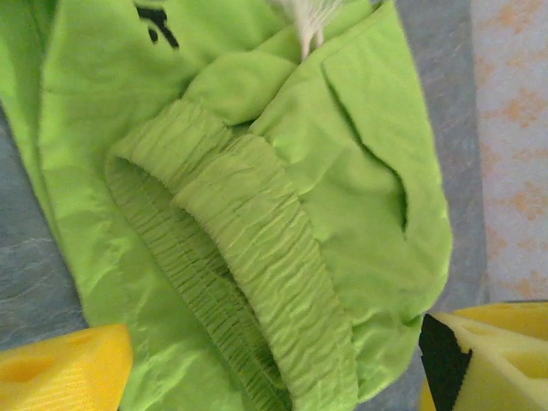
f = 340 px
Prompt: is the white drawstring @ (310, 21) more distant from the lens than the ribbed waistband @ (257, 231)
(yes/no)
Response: Yes

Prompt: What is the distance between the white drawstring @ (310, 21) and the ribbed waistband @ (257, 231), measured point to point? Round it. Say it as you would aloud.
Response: Fifteen centimetres

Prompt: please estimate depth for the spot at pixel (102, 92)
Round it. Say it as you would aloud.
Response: Fifteen centimetres

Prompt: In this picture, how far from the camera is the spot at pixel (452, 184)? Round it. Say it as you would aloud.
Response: Forty-two centimetres

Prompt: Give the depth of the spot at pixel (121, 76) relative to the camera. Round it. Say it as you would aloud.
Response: Fifteen centimetres

